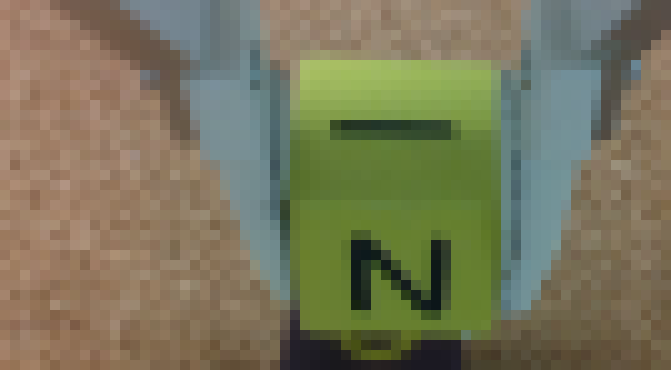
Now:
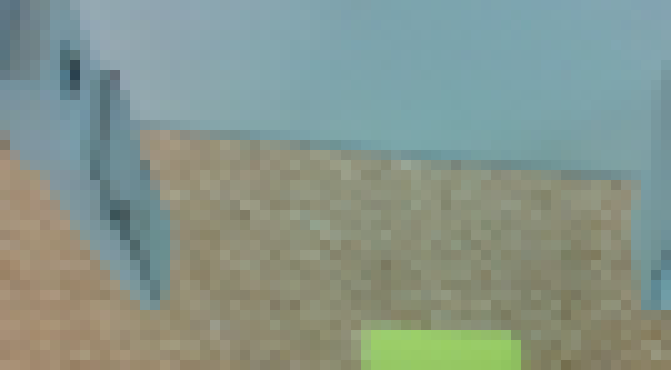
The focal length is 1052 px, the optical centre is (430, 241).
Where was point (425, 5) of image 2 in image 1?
out of view
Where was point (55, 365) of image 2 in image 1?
out of view
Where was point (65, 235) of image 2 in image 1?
out of view
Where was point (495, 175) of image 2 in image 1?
out of view
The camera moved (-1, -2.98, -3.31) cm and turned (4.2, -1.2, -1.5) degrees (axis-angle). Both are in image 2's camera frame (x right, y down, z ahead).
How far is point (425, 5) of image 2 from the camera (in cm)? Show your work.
Match in image 1: out of view, so can't triangulate
Depth by eye ~ 31.8 cm
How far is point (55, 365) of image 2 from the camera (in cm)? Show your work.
Match in image 1: out of view, so can't triangulate
Depth by eye ~ 29.1 cm
